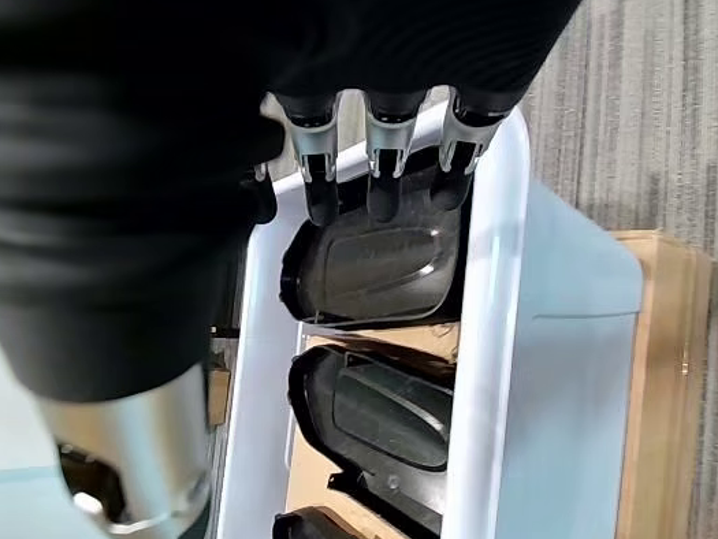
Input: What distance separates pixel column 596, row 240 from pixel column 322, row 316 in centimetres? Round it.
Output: That's roughly 25 centimeters.
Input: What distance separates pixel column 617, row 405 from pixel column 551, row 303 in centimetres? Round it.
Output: That's roughly 17 centimeters.
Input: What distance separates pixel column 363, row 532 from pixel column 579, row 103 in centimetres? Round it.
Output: That's roughly 62 centimeters.
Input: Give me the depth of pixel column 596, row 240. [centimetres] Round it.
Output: About 36 centimeters from the camera.
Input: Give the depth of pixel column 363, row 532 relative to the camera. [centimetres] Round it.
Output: Close to 42 centimeters.
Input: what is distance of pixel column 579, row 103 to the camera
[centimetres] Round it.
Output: 63 centimeters from the camera.
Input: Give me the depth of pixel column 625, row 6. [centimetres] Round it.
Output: That's 59 centimeters.
